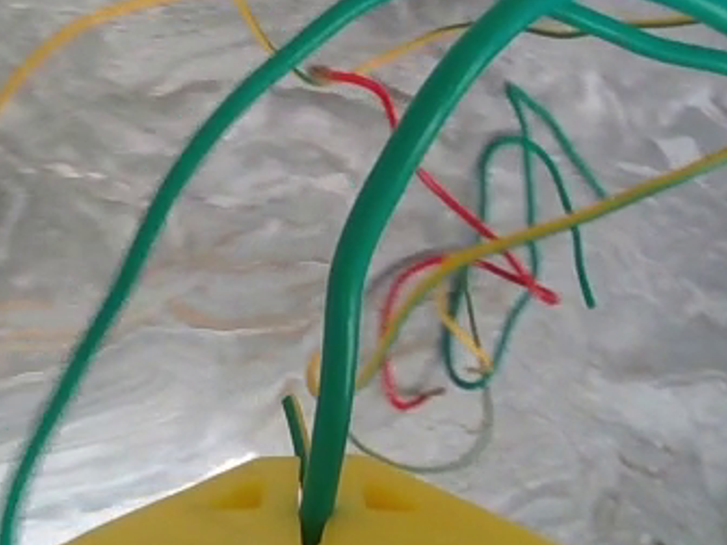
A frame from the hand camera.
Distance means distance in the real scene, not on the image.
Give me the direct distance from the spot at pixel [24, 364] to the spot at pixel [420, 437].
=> Approx. 14.3 centimetres
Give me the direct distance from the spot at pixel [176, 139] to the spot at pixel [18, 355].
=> Approx. 7.4 centimetres
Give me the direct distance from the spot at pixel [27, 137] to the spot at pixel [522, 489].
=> Approx. 22.8 centimetres
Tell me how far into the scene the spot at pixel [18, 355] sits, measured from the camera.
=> Approx. 21.9 centimetres
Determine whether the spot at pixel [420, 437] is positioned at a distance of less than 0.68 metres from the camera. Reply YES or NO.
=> YES
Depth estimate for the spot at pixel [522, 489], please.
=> Approx. 34.1 centimetres
